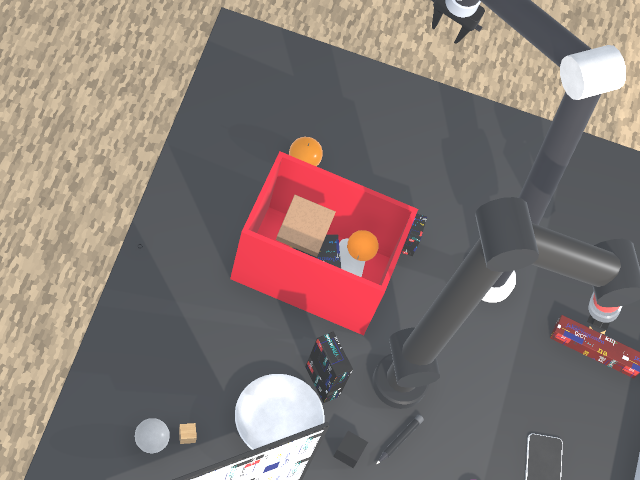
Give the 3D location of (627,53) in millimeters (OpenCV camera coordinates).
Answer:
(927, -562, 4190)

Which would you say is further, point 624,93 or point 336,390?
point 624,93

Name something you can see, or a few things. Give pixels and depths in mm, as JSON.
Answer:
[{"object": "box", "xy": [305, 225], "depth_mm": 2771}, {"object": "ball", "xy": [152, 435], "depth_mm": 2640}]

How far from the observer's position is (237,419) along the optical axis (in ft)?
8.91

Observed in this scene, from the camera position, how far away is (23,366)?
3.46m

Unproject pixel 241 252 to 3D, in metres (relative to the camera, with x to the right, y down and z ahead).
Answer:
(-0.156, 0.025, 2.761)

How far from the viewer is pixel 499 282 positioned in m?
2.91

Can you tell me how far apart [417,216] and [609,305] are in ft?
2.00

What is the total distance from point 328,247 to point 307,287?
0.10m

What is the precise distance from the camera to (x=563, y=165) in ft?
8.29

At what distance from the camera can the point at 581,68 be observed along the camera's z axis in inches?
90.30

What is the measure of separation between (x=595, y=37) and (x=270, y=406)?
1.95m

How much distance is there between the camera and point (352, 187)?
277.4 cm

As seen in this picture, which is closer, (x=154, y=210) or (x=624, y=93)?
(x=154, y=210)

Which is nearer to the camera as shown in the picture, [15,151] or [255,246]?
[255,246]

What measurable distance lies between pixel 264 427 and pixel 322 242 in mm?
384

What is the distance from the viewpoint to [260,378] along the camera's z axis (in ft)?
9.05

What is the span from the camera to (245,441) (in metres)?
2.69
